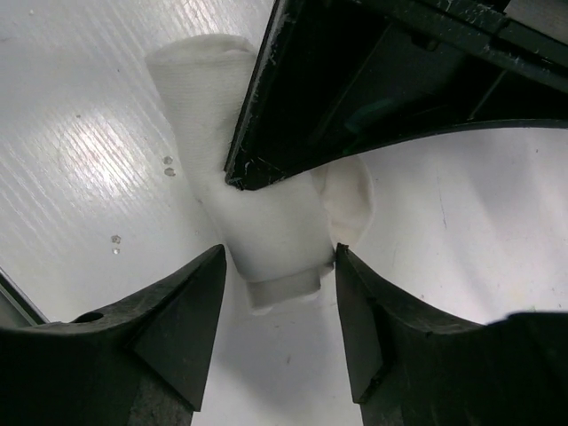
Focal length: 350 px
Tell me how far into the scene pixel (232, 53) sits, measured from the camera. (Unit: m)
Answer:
0.119m
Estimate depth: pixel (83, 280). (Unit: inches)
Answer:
6.1in
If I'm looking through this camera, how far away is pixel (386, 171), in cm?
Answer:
18.0cm
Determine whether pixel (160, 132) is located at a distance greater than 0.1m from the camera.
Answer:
yes
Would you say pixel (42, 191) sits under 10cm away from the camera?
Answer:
no
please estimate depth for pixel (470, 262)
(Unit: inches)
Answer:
7.8in
